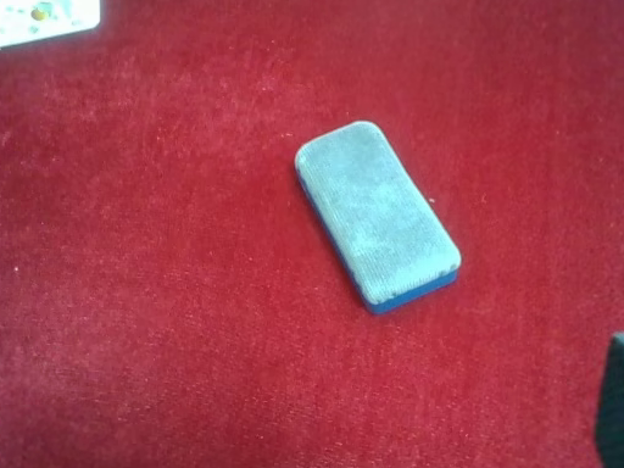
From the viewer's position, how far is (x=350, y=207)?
15.58 inches

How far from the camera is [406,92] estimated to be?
18.63 inches

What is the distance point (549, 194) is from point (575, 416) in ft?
0.419

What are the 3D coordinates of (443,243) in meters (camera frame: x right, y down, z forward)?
(0.067, 0.005, 0.379)

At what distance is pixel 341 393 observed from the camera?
14.55 inches

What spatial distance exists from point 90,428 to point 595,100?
0.340 meters

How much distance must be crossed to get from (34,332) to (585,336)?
286 mm

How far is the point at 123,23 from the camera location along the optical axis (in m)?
0.534

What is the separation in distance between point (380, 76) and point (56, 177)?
0.212 meters

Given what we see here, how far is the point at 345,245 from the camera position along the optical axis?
0.386m

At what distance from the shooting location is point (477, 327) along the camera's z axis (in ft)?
1.249

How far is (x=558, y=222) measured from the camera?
409 mm

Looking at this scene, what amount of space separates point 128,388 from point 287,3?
29.1cm

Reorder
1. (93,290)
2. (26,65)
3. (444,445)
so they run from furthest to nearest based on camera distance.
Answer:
(26,65), (93,290), (444,445)

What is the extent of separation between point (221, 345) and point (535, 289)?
16.6 cm

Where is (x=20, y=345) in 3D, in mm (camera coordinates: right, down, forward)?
(-155, 59, 401)

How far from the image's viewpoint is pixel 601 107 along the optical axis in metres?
0.449

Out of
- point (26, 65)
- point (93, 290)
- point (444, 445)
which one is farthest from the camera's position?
point (26, 65)

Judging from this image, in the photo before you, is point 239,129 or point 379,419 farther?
point 239,129

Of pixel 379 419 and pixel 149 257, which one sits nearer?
pixel 379 419

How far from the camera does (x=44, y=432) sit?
1.228ft

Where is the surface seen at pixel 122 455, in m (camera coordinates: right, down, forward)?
(-0.092, 0.107, 0.364)

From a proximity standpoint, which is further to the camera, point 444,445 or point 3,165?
point 3,165
